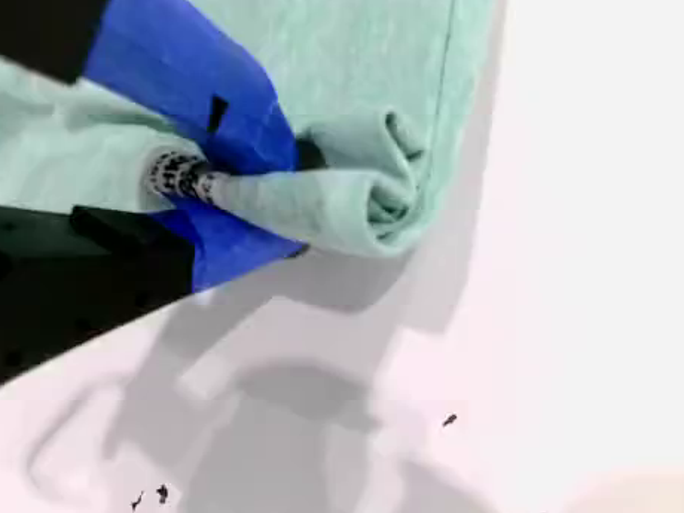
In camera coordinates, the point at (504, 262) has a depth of 11 centimeters.
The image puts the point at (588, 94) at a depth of 11 centimeters.
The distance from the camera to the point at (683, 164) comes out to 10 centimeters.
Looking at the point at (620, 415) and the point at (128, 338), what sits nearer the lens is the point at (620, 415).
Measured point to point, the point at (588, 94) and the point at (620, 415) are 6 centimeters apart.
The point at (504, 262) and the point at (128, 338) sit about 9 centimeters from each other.
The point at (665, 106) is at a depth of 10 centimeters.
